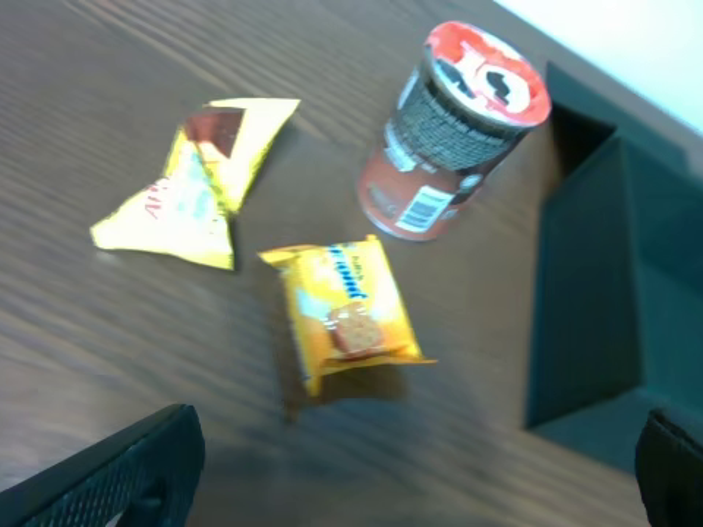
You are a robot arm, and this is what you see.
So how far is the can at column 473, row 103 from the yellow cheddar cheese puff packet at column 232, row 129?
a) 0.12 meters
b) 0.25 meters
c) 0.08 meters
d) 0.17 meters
a)
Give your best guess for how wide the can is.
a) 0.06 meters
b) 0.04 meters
a)
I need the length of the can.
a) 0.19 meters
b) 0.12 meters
b)
